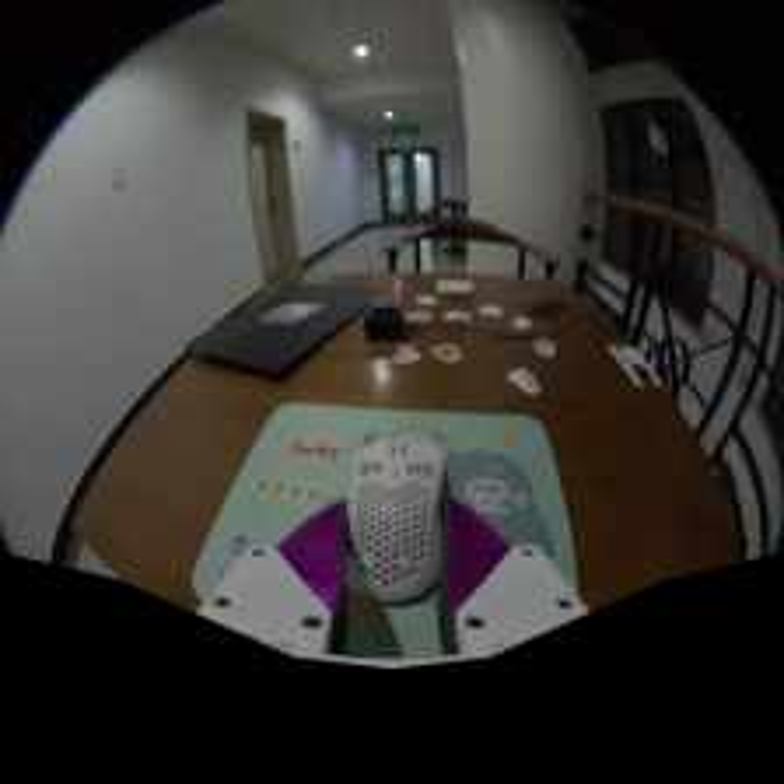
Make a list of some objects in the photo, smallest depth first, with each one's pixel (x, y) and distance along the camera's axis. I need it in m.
- green mouse pad: [299, 463]; 0.245 m
- sticker: [313, 449]; 0.258 m
- sticker: [523, 379]; 0.327 m
- sticker: [449, 355]; 0.372 m
- sticker: [404, 355]; 0.378 m
- sticker: [544, 348]; 0.383 m
- small black box: [383, 323]; 0.400 m
- black laptop: [271, 337]; 0.416 m
- small white box: [449, 288]; 0.532 m
- wooden chair: [446, 229]; 1.228 m

